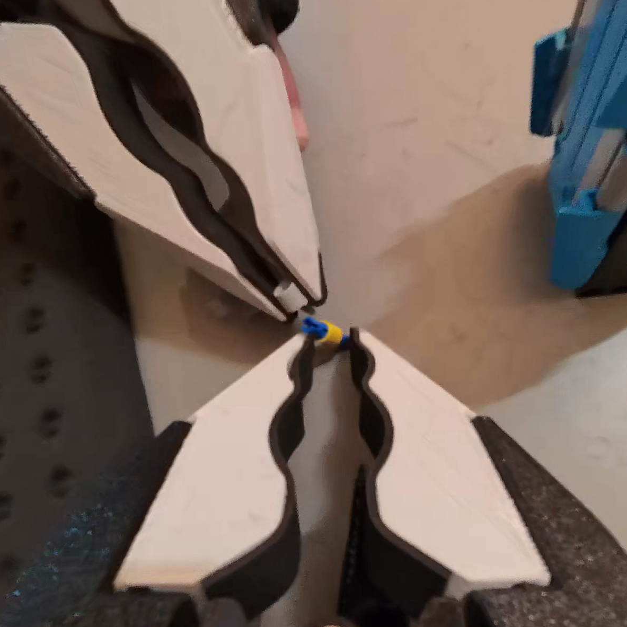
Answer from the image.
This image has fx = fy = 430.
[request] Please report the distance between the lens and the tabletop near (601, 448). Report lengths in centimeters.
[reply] 11.9 cm, roughly.
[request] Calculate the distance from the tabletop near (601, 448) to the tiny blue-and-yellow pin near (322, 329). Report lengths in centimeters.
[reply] Best guess: 9.3 cm.
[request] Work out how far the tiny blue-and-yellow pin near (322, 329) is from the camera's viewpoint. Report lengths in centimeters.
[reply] Around 14.1 cm.
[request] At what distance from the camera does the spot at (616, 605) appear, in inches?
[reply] 2.0 in.
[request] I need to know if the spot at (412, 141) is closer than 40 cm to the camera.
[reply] Yes.
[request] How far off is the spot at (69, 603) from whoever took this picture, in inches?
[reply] About 2.2 in.
